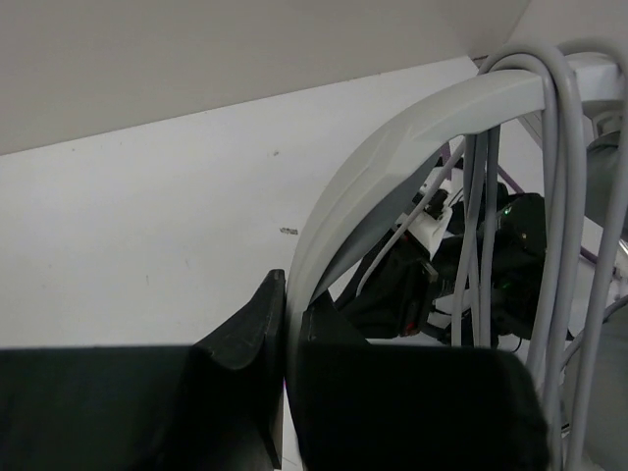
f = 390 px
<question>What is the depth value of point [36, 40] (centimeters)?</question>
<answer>It's roughly 54.0 cm from the lens.</answer>
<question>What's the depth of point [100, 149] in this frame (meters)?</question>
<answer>Somewhere near 0.707 m.</answer>
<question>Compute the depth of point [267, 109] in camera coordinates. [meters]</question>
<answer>Its depth is about 0.782 m.</answer>
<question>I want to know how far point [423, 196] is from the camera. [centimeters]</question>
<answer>Around 30.3 cm.</answer>
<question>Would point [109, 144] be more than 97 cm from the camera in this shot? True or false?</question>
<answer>False</answer>
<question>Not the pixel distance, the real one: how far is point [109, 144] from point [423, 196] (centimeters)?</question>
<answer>They're about 64.0 cm apart.</answer>
